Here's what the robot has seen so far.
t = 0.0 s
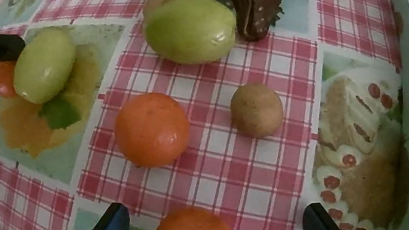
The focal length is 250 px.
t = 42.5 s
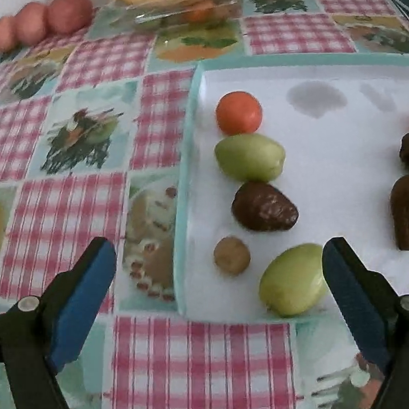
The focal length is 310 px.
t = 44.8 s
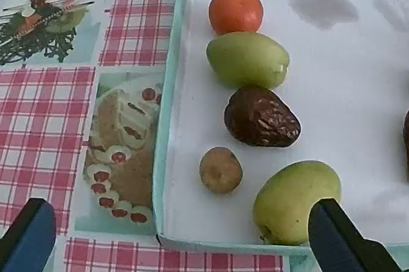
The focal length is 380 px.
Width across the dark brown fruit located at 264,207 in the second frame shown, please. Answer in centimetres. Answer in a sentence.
To fit around the dark brown fruit located at 264,207 in the second frame shown, the fingers should spread 4.4 centimetres.
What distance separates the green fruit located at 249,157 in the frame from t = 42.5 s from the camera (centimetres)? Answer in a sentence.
The camera sees the green fruit located at 249,157 in the frame from t = 42.5 s at a depth of 21.4 centimetres.
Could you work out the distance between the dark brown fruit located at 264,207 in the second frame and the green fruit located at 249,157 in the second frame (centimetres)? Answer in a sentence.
The distance separating the dark brown fruit located at 264,207 in the second frame and the green fruit located at 249,157 in the second frame is roughly 3.7 centimetres.
